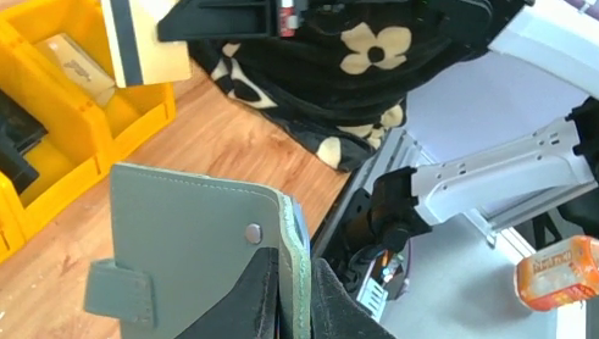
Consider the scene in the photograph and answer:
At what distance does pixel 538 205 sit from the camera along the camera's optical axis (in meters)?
0.951

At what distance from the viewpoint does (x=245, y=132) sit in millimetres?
748

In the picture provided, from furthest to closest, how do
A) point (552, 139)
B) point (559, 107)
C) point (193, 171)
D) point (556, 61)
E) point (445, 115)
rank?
1. point (445, 115)
2. point (559, 107)
3. point (193, 171)
4. point (552, 139)
5. point (556, 61)

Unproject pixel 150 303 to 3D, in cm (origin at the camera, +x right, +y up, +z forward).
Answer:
(-5.3, -4.8, 18.5)

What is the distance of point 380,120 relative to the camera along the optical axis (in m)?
0.859

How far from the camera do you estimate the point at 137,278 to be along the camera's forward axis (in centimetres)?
18.6

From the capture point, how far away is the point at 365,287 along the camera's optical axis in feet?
2.423

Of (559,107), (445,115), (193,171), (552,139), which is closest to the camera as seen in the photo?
(552,139)

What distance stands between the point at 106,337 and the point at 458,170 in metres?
0.431

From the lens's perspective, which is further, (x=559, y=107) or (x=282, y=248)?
(x=559, y=107)

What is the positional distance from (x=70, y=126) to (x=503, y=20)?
0.414 meters

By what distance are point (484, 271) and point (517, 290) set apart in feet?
0.274

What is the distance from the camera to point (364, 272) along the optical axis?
2.442 feet

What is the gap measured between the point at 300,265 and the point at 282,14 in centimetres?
29.3

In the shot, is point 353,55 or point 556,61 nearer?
point 556,61

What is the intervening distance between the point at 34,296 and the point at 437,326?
0.563 m

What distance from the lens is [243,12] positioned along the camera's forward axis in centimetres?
38.8

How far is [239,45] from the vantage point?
72.9 centimetres

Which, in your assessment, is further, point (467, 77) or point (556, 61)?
point (467, 77)

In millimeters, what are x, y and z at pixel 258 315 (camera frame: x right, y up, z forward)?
(-8, -27, 96)

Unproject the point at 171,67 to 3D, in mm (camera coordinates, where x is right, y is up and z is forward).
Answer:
(-93, 73, 386)

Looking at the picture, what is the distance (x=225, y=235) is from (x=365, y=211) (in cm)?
57.3

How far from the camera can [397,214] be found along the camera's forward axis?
650mm
